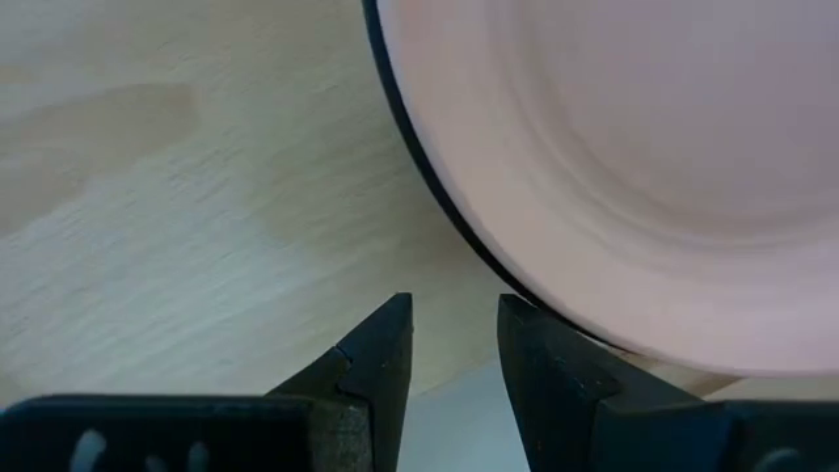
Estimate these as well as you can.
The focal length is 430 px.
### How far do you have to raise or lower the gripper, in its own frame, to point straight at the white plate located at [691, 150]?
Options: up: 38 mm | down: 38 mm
up: 38 mm

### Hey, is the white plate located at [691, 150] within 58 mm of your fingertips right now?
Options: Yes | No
No

